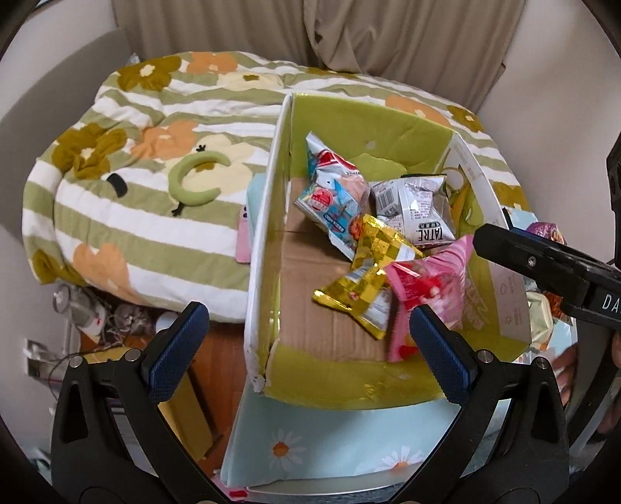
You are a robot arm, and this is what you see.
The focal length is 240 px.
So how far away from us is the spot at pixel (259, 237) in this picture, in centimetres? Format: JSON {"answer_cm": 15.3}
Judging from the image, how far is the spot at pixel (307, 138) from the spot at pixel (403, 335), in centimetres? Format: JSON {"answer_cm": 24.2}
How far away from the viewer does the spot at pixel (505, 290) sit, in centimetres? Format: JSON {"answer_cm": 18.4}
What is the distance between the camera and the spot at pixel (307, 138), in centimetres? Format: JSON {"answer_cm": 26.7}
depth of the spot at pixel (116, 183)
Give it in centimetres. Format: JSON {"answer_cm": 50.2}
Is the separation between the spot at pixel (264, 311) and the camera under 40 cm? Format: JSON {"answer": true}
